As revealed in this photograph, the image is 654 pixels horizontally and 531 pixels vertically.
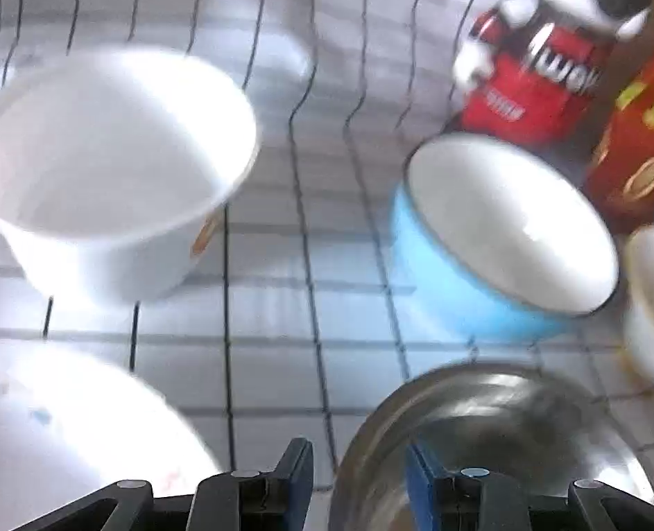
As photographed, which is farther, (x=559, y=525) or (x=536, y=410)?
(x=536, y=410)

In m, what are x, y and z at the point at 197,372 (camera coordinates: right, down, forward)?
(-0.063, 0.051, 0.244)

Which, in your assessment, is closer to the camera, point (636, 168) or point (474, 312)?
point (474, 312)

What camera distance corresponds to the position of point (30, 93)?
0.773 feet

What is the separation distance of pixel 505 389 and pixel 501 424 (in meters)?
0.015

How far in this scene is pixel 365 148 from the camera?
1.289 ft

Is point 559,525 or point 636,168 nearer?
point 559,525

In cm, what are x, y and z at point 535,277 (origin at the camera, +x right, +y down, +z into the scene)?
(13.0, 0.6, 30.8)

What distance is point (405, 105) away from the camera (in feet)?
1.371

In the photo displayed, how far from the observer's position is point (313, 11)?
371 mm

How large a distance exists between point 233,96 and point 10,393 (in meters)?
0.181

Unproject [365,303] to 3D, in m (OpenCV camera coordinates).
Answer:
(0.022, 0.022, 0.298)

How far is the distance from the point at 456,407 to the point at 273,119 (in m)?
0.264

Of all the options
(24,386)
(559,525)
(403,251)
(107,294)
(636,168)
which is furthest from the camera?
(636,168)

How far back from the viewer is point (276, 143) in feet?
1.210

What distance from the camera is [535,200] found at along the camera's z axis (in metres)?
0.314

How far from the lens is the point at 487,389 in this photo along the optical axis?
20.0 centimetres

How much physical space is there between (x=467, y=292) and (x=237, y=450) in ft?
0.427

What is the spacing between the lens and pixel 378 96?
0.404 m

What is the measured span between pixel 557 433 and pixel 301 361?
132mm

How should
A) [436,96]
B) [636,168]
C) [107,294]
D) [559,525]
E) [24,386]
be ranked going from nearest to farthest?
[559,525] < [24,386] < [107,294] < [636,168] < [436,96]

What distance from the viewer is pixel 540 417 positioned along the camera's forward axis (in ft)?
0.654

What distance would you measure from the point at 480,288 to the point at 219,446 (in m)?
0.140
